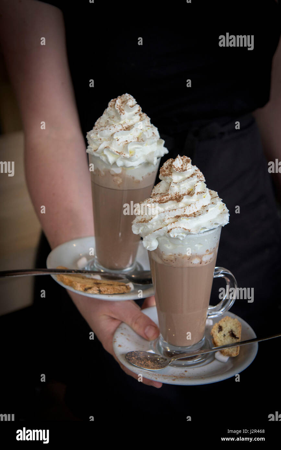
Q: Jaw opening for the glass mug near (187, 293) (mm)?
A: Approximately 81 millimeters
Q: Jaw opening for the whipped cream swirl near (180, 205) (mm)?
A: Approximately 78 millimeters
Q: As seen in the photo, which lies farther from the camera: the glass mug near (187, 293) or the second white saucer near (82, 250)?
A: The second white saucer
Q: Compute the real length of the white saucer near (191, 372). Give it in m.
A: Approximately 0.134 meters
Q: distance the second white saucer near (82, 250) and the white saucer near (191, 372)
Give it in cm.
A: Approximately 22.5 centimeters
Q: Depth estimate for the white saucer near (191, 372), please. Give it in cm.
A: Approximately 59.8 centimeters
